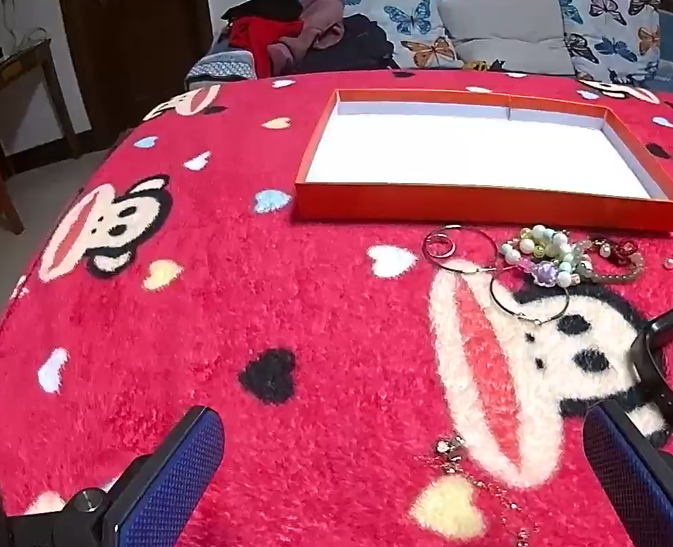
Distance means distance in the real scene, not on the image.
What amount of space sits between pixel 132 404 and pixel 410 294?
171 millimetres

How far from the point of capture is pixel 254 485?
17.5 cm

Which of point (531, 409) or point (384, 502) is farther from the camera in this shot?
point (531, 409)

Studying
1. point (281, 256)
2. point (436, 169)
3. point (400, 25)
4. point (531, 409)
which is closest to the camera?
point (531, 409)

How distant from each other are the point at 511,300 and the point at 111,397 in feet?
0.779

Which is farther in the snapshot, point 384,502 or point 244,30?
point 244,30

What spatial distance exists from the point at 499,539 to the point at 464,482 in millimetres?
30

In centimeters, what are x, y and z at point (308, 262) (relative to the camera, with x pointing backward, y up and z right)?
(-27.8, 0.7, -1.8)

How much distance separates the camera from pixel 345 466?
17.7 centimetres

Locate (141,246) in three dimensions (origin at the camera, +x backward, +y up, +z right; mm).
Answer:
(-314, 21, -154)

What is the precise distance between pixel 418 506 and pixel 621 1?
2.281 meters

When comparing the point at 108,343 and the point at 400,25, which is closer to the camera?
the point at 108,343

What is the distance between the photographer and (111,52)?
1991 mm

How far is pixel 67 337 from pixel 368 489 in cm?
21.9

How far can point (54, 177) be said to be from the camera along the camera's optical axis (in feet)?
7.008

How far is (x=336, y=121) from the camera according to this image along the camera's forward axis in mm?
425

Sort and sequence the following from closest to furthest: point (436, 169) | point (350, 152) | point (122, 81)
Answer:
point (436, 169), point (350, 152), point (122, 81)

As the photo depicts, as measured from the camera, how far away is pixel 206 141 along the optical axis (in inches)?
17.34

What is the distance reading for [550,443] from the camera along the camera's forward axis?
0.170 meters

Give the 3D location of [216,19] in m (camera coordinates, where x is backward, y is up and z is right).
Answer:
(-1.834, 1.248, -0.640)

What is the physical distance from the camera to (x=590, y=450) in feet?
0.311

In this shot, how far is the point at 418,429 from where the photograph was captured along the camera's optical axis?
18.7cm

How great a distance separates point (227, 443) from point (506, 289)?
0.177 meters
